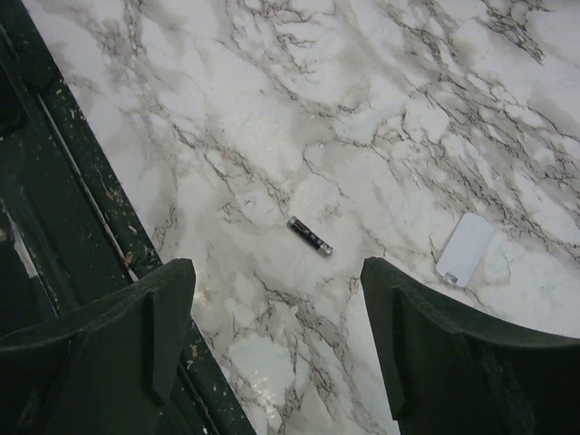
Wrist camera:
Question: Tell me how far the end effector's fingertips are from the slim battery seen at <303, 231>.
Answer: about 140 millimetres

